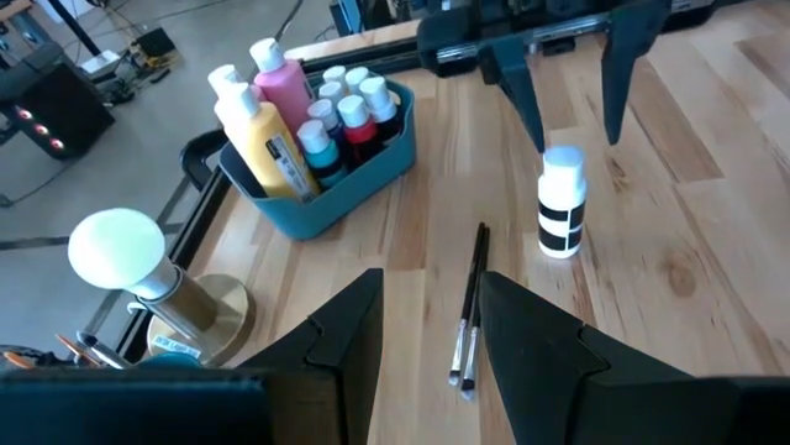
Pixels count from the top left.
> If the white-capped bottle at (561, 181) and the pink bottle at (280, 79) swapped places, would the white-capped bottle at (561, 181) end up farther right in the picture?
No
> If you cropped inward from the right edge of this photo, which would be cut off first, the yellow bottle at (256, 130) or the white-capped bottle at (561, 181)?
The white-capped bottle
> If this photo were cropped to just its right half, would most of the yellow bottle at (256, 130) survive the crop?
No
